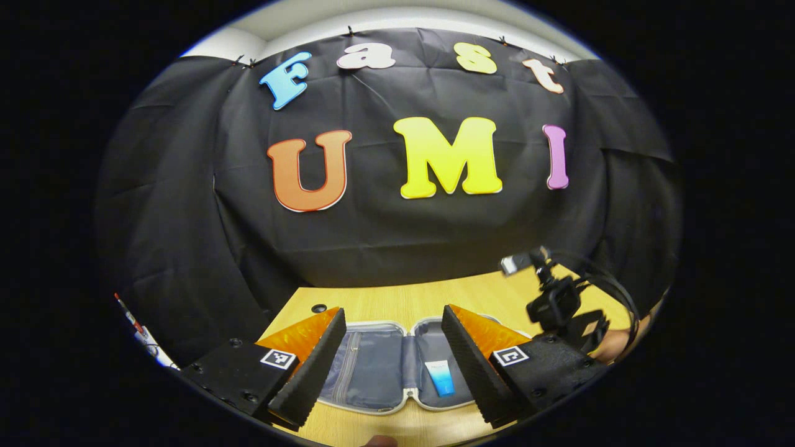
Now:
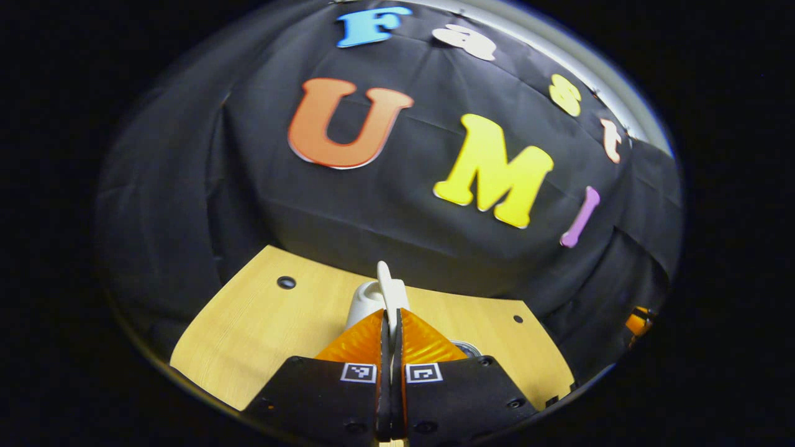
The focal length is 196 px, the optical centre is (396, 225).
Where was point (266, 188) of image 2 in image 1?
[279, 241]
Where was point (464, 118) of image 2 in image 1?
[396, 126]
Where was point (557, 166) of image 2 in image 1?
[501, 124]
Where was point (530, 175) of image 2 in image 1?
[478, 144]
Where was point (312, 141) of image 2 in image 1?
[295, 196]
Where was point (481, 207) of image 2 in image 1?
[448, 191]
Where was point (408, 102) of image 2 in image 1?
[348, 135]
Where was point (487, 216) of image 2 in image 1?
[459, 195]
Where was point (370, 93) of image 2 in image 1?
[318, 141]
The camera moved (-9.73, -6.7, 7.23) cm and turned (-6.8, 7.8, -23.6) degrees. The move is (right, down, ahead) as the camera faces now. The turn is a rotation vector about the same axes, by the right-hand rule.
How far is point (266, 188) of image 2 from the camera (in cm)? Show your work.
Same point in image 1: (279, 241)
Lens distortion: too large to triangulate
Estimated depth ≈ 44.4 cm
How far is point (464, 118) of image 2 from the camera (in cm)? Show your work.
Same point in image 1: (396, 126)
Lens distortion: too large to triangulate
Estimated depth ≈ 39.9 cm
